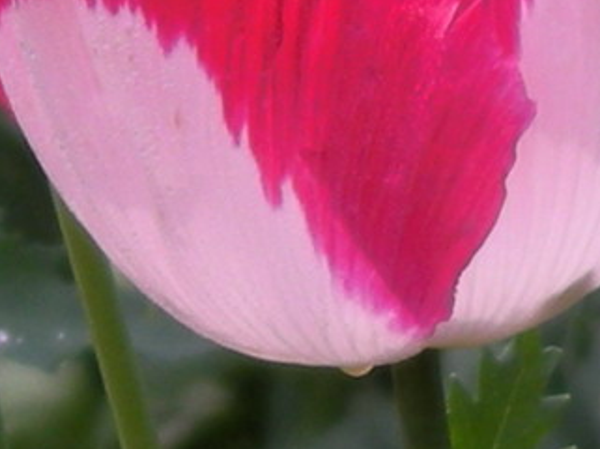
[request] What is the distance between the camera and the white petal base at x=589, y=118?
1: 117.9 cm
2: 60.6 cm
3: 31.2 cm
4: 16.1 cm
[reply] 3
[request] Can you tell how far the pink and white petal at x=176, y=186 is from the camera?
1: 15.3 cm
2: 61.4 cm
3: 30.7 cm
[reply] 3
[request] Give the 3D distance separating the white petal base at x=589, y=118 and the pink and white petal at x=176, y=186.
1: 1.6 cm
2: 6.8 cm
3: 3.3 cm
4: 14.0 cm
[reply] 3
